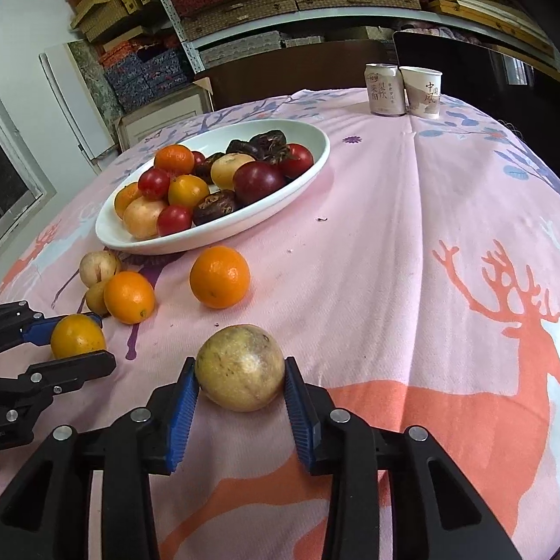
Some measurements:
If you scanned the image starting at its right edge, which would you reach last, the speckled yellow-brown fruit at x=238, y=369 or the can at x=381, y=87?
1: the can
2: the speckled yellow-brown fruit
2
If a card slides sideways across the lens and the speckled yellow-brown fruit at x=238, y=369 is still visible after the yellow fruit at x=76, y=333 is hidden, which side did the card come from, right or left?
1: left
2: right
1
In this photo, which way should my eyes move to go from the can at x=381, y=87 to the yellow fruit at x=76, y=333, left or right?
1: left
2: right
1
